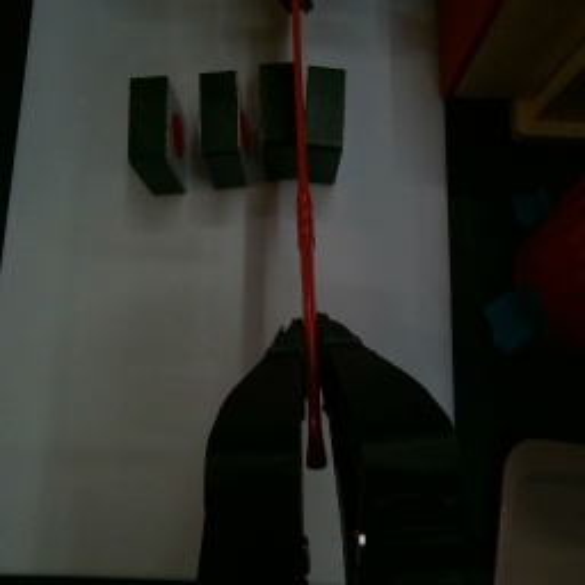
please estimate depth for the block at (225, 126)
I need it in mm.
Looks like 161 mm.
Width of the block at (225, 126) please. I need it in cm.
Best guess: 1.6 cm.
